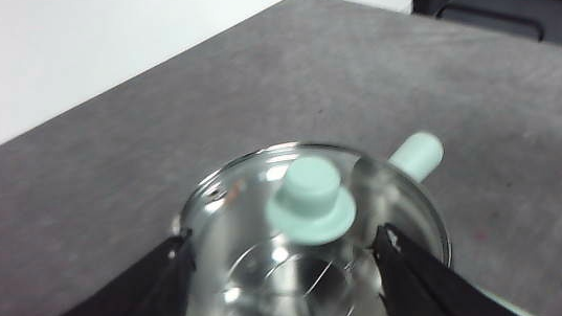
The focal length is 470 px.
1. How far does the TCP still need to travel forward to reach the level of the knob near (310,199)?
11.8 cm
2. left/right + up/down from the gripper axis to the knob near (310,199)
right: 1.2 cm and down: 5.3 cm
